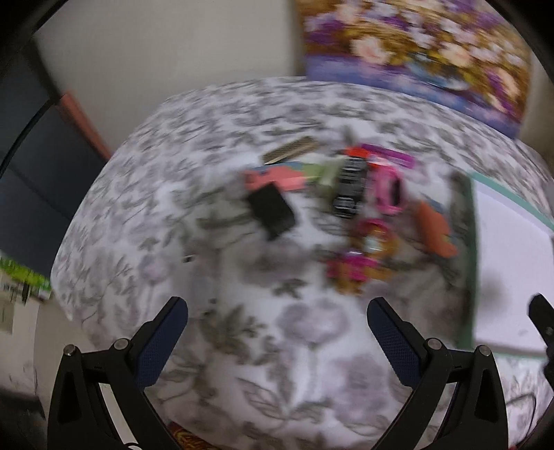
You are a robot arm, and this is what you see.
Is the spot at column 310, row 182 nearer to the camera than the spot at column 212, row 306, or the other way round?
the spot at column 212, row 306
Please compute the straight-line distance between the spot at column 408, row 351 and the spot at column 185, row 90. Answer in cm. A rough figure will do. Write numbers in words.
eighty-one centimetres
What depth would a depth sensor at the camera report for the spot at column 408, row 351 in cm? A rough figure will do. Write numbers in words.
six centimetres
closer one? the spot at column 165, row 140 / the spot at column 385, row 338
the spot at column 385, row 338
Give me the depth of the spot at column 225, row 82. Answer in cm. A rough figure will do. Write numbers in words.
fifty centimetres
